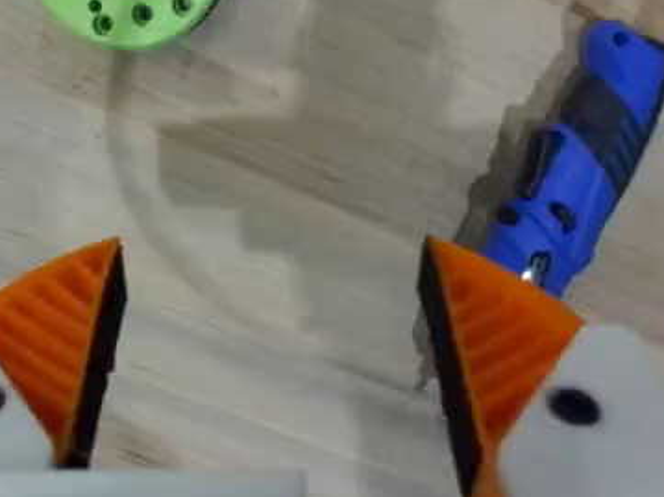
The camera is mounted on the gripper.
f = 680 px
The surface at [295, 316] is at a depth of 0.39 metres.
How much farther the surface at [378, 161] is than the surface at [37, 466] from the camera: 0.26 metres.
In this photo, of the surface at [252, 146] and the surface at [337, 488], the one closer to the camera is the surface at [252, 146].
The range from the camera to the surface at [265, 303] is 0.38 metres.
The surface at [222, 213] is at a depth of 0.36 metres.
